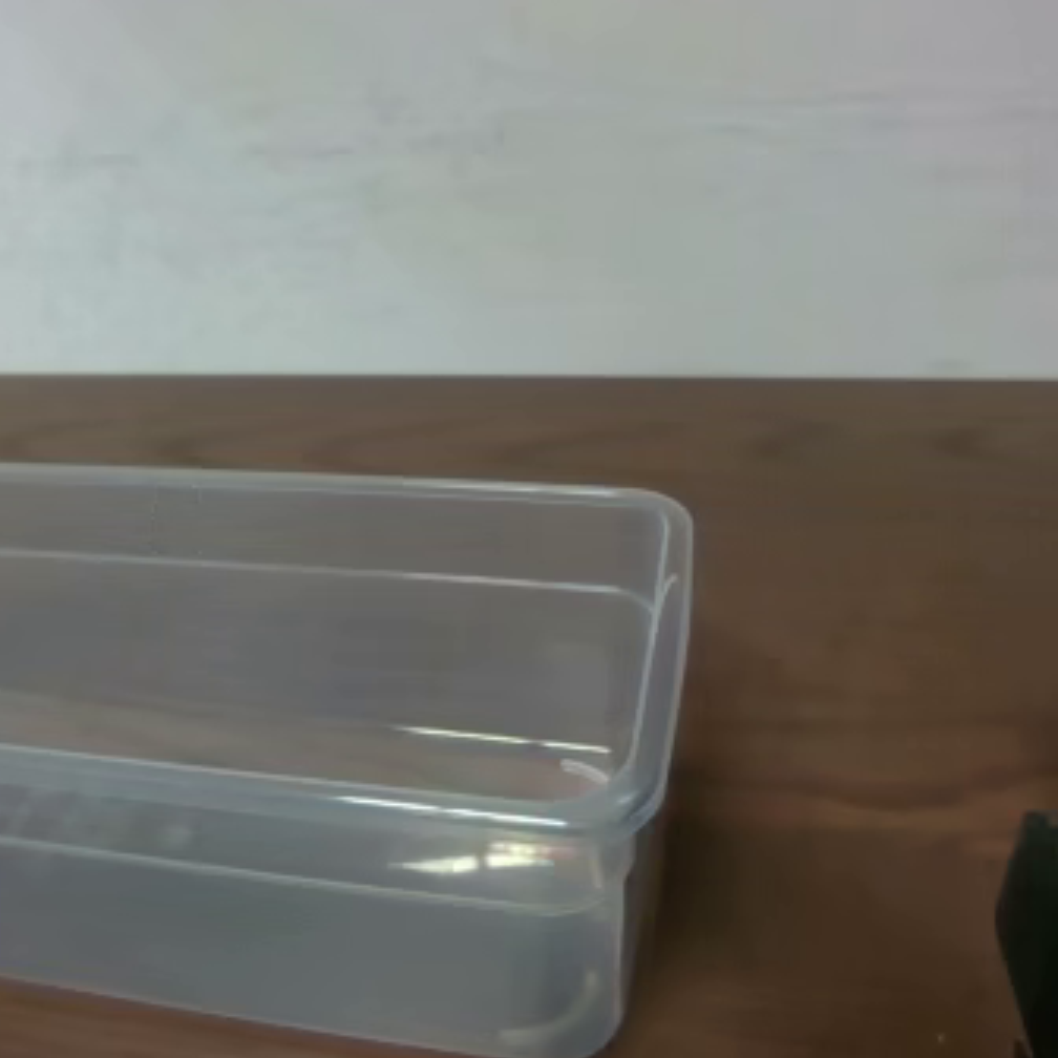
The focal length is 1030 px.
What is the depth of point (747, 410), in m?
0.559
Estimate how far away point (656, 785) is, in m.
0.207
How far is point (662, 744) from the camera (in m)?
0.215
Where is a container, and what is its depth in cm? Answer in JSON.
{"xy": [291, 694], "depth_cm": 35.9}
